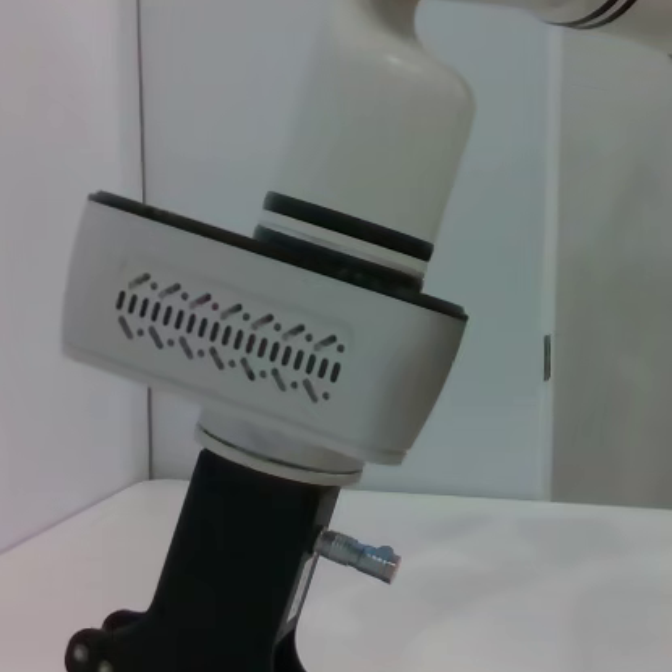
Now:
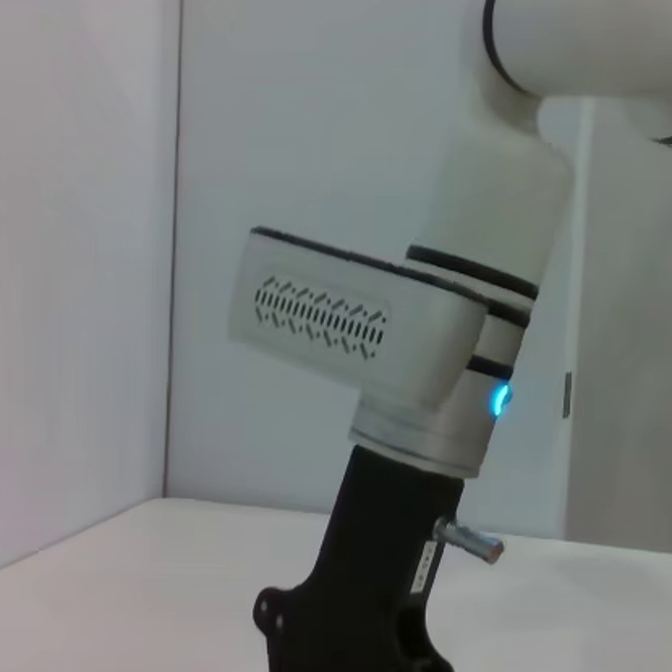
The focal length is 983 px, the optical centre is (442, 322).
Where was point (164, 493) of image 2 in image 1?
[150, 474]
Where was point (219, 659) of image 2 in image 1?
hidden
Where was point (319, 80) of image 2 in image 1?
[282, 50]
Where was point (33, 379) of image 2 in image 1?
[7, 365]
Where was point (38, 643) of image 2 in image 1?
[25, 628]
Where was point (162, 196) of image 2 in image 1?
[129, 175]
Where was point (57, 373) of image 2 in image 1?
[31, 358]
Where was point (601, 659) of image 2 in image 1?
[586, 616]
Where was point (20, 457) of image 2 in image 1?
out of view
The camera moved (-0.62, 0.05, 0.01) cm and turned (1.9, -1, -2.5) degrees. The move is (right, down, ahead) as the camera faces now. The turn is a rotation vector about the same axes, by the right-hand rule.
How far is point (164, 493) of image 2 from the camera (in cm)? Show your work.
In image 1: (150, 474)
Lens distortion: small
Without the rotation = (150, 474) rotated by (-1.9, 1, 2.5) degrees = (160, 494)
Shift in x = 160 − 164 = -4 px, too small to triangulate
Depth ≈ 96.4 cm
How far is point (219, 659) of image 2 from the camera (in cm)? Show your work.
In image 1: hidden, so can't triangulate
Depth ≈ 60.6 cm
